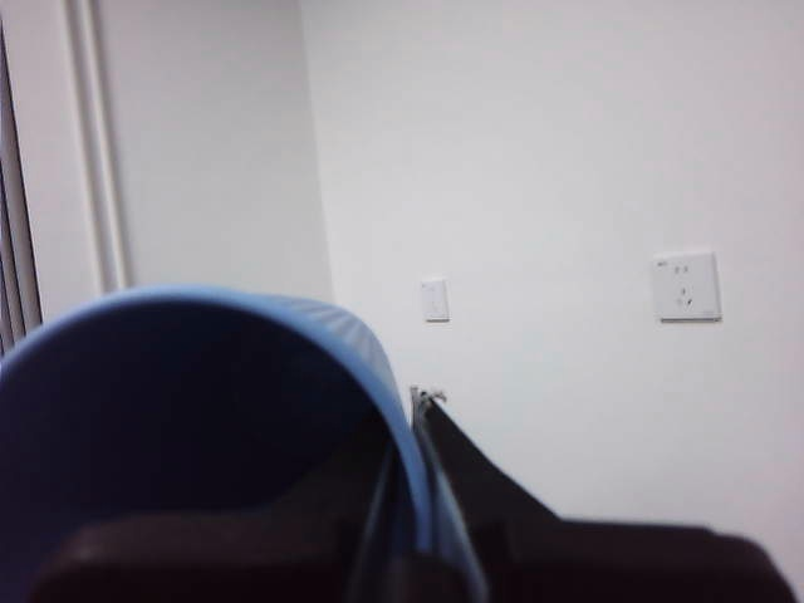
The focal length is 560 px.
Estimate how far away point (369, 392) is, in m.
0.098
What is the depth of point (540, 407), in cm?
97.6
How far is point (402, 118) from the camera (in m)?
1.132
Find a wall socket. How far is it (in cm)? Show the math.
Location: (685, 279)
Edges: (682, 255), (689, 320)
Span in the image = √((689 - 682)² + (320 - 255)²) = 65 px
Real span ≈ 8.7 cm
Depth = focal length · real span / span in the image = 560 · 8.7 / 65 = 75.0 cm
